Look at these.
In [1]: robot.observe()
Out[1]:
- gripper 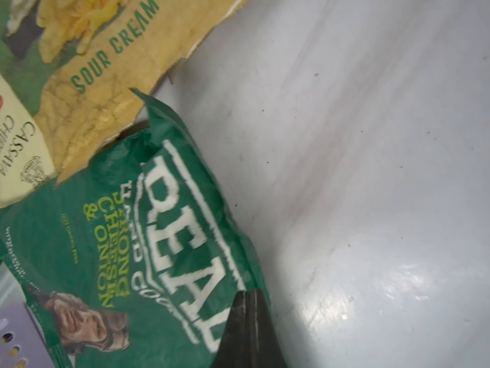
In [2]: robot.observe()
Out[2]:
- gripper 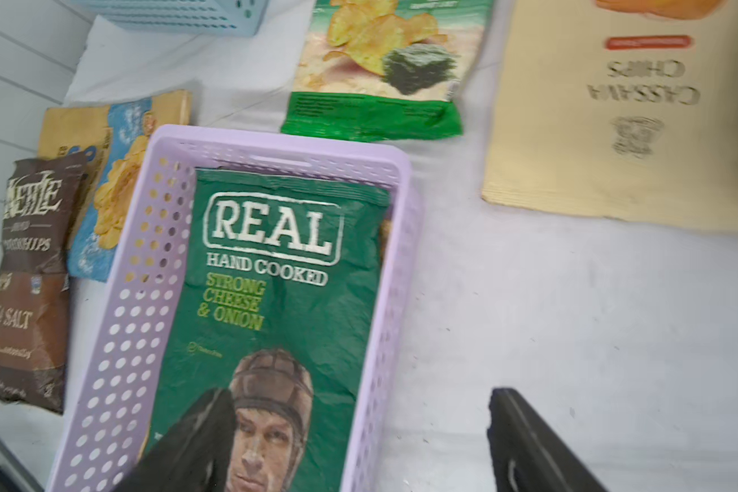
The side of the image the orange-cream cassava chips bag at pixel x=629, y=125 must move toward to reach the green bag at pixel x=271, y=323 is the left.
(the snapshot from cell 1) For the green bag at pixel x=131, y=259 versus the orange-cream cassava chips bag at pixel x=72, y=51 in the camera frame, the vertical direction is down.
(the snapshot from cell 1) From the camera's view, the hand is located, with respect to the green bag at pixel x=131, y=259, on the right.
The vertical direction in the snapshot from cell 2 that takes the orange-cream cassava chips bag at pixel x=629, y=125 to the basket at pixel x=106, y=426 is down.
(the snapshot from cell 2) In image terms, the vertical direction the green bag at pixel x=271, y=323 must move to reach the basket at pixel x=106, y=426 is down.
